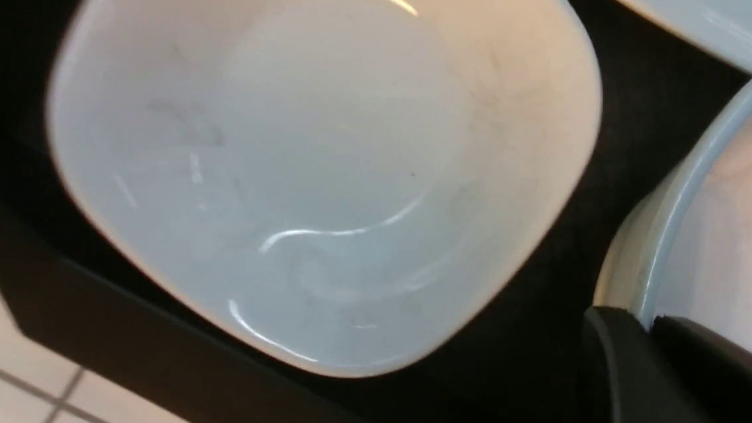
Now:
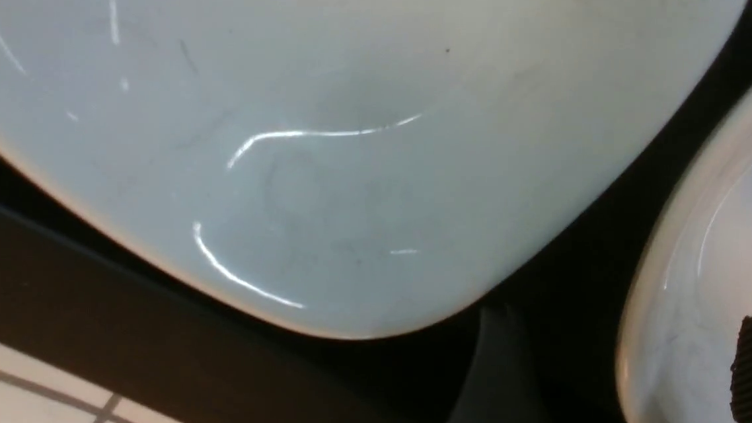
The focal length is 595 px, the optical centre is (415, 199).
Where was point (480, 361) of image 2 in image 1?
on the gripper
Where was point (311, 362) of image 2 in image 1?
[318, 398]
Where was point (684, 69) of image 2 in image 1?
[563, 180]
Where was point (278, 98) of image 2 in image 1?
[297, 211]
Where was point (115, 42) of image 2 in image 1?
[193, 180]
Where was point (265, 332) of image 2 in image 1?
[285, 375]
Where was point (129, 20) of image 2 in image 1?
[202, 166]
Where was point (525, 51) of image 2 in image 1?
[464, 172]
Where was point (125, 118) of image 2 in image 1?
[197, 228]
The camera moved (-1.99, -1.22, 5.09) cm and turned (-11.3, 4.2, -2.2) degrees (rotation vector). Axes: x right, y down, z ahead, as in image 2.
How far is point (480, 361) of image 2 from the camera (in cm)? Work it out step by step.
In image 1: it moves with the camera, so can't triangulate
Estimated depth ~ 8.9 cm
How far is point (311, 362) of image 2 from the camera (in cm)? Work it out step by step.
In image 1: (318, 398)
Lens distortion: small
Corrected for the turn = (318, 398) rotated by (11.3, -4.2, 2.2) degrees = (273, 272)
Disparity in y = 272 - 362 = -90 px
Pixels from centre = 272 - 199 = 73 px
Depth = (focal length * move down - pixels from centre * move ahead) / disparity = (595 * (-1.22) - 73 * 5.09) / (-90) = (-725.9 - 371.57) / (-90) = -1097.47 / (-90) = 12.2 cm
